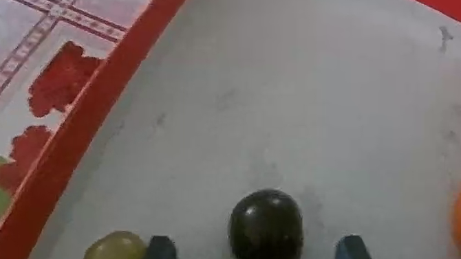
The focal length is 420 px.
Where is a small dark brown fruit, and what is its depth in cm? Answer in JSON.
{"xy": [265, 220], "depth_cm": 12.7}
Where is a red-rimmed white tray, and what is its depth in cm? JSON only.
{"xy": [357, 84], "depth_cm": 18.4}
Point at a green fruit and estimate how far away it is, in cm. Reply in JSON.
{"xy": [116, 254], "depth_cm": 11.7}
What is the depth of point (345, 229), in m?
0.149
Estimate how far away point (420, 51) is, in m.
0.201
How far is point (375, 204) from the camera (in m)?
0.156
